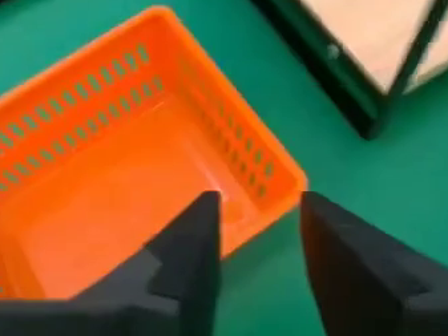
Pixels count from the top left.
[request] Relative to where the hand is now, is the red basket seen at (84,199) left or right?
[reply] Left.
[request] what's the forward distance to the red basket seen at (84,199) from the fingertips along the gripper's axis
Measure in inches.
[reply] Approximately 4.3 inches.
